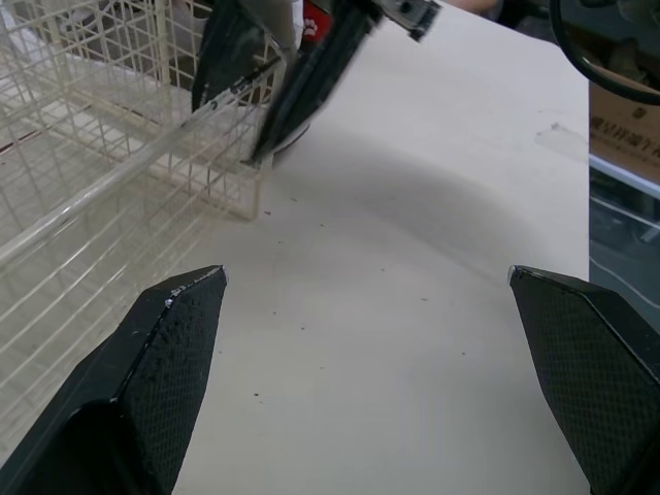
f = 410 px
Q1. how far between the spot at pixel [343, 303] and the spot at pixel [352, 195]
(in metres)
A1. 0.090 m

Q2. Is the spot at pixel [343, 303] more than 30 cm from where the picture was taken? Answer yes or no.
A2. No

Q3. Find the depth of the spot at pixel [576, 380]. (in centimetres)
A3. 7.4 cm

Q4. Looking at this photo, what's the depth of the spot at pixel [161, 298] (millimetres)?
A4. 73 mm

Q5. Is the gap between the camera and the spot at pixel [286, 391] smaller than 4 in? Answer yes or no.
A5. No

